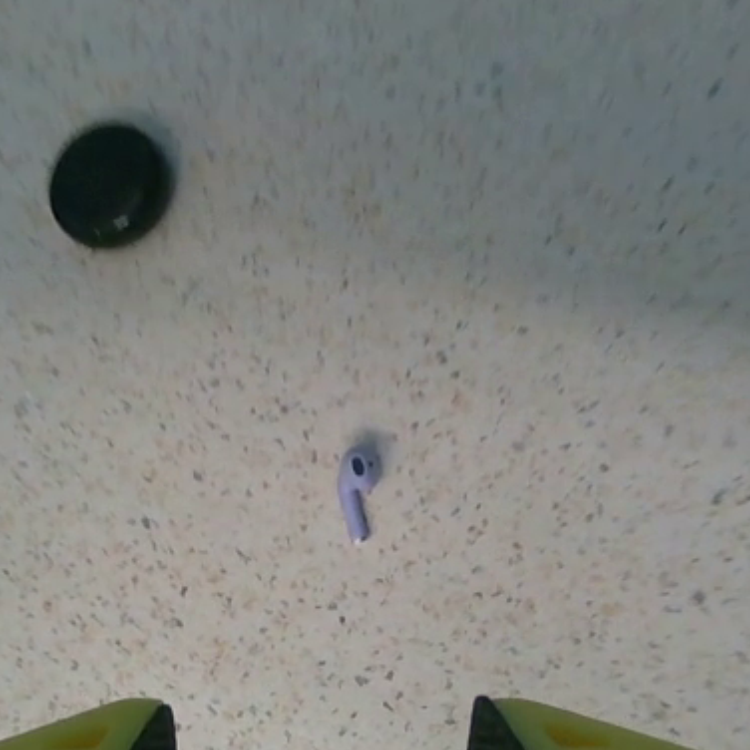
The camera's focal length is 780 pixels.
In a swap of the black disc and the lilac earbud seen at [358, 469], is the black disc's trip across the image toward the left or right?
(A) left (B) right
B
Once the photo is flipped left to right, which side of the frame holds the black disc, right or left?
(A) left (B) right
B
